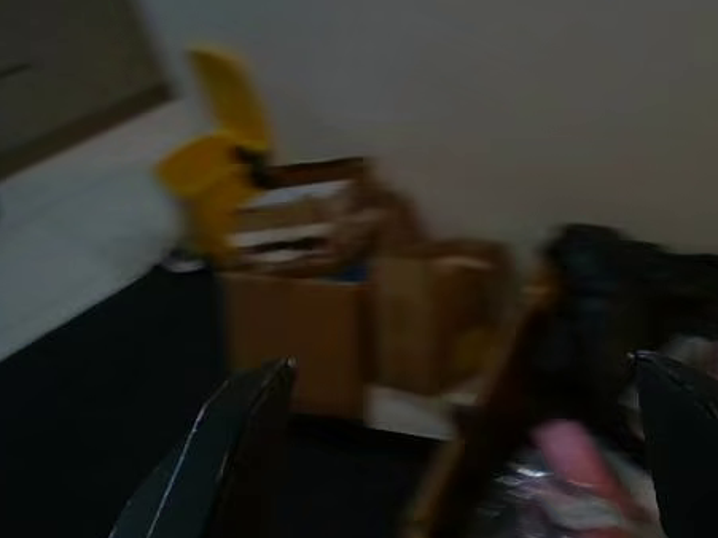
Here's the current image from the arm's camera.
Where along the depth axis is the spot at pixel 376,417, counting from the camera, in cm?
100.3
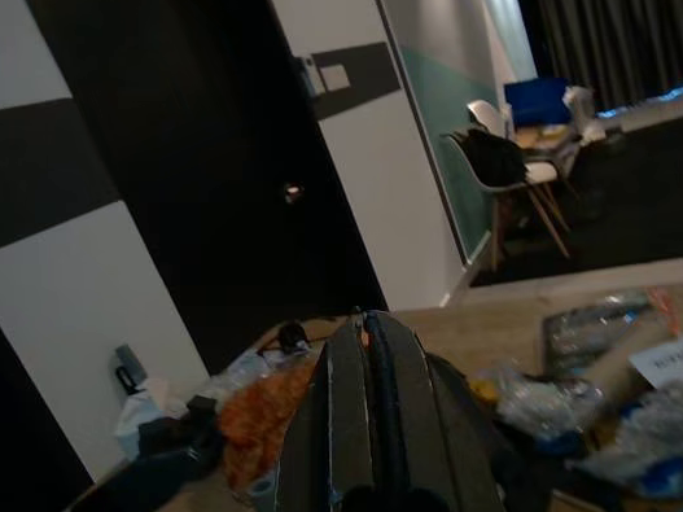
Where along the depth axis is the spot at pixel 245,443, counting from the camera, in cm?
52.0
